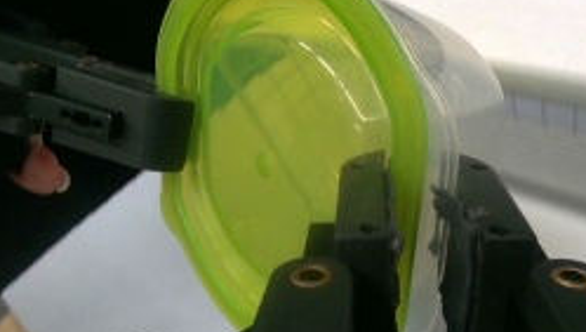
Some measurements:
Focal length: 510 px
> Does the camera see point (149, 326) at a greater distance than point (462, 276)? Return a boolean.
true
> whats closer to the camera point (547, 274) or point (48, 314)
point (547, 274)
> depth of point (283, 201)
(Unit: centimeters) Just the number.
13.6
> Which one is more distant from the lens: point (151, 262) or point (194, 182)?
point (151, 262)
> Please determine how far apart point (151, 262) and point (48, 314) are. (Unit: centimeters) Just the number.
10.3
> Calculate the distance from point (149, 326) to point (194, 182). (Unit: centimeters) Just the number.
30.5
